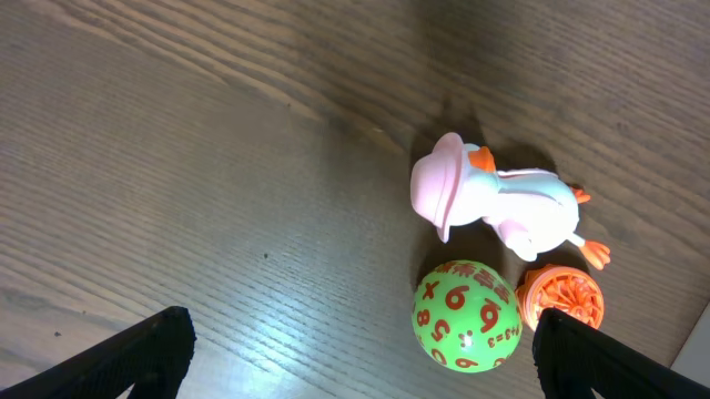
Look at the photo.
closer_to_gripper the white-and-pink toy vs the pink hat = the pink hat
